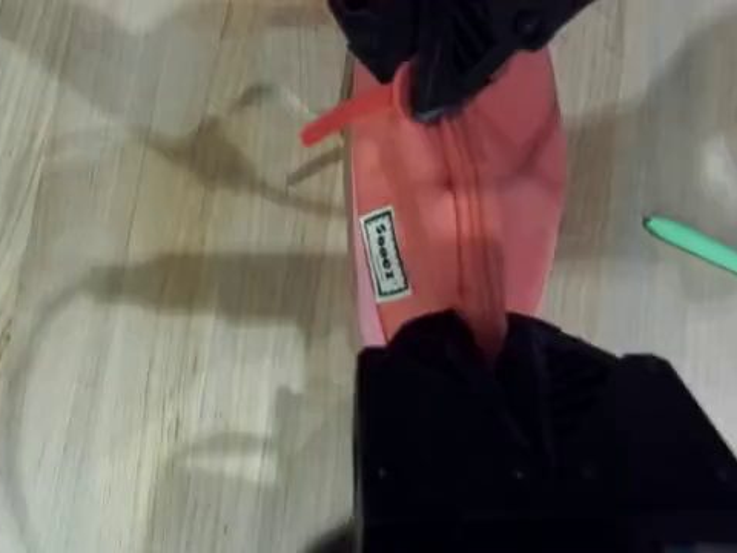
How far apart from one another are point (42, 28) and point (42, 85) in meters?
0.03

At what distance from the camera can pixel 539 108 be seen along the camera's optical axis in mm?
233

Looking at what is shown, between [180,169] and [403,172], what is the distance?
11.7 centimetres

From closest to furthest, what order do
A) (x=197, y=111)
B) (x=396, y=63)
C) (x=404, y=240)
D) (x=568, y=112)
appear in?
(x=396, y=63) < (x=404, y=240) < (x=197, y=111) < (x=568, y=112)

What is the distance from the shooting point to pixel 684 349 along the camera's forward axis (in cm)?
28.3

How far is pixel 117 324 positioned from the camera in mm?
254

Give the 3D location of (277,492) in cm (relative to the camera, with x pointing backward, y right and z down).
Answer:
(-25.5, -4.2, 9.9)

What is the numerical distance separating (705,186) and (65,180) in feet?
1.04

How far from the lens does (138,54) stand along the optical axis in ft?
0.88

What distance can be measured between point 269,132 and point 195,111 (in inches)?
1.45

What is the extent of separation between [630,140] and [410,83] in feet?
0.49

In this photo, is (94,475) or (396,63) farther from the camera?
(94,475)

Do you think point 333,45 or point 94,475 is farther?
point 333,45

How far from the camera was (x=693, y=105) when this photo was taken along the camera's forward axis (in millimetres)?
297

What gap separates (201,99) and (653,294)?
0.793ft

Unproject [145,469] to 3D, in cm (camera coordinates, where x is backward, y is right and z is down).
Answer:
(-24.9, -10.2, 8.8)

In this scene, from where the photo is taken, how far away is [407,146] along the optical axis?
205mm

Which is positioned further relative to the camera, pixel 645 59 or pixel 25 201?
pixel 645 59

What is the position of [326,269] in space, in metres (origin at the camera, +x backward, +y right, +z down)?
(-0.267, -0.020, -0.003)

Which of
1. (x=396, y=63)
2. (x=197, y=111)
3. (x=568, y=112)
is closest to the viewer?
(x=396, y=63)

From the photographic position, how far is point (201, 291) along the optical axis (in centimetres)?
26.0

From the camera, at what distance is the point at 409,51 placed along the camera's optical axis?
0.18 m

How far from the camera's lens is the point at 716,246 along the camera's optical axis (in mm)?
282
